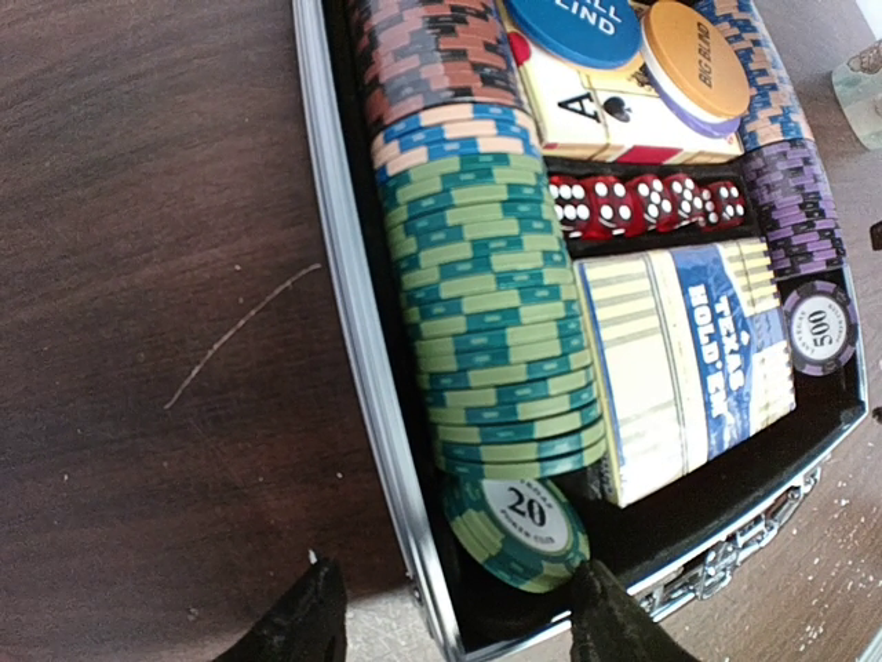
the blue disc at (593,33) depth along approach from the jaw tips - 3 inches.
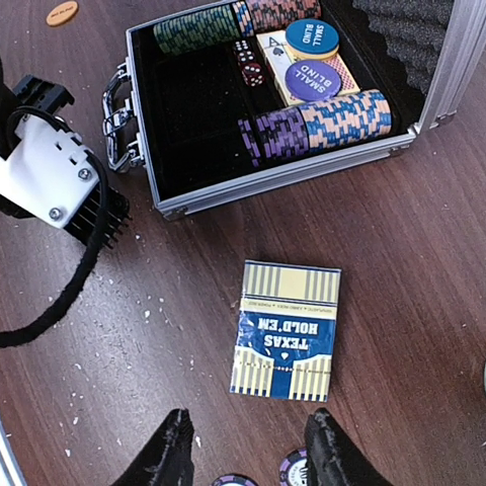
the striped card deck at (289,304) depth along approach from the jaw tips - 5 inches.
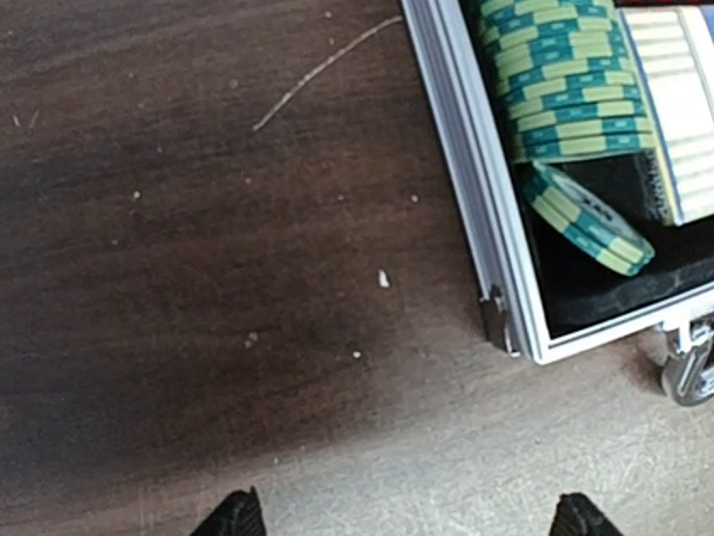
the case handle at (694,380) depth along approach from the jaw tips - 2 inches.
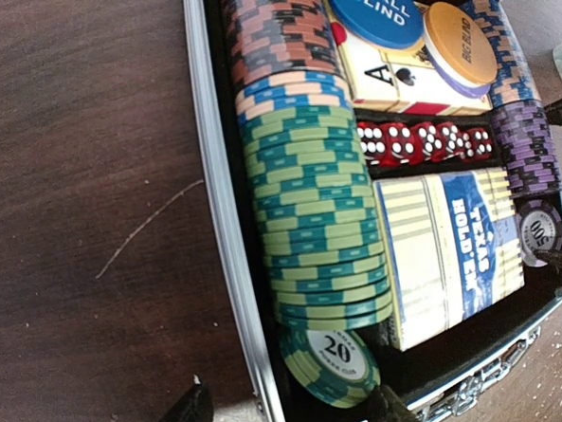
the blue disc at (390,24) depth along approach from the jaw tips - 3 inches.
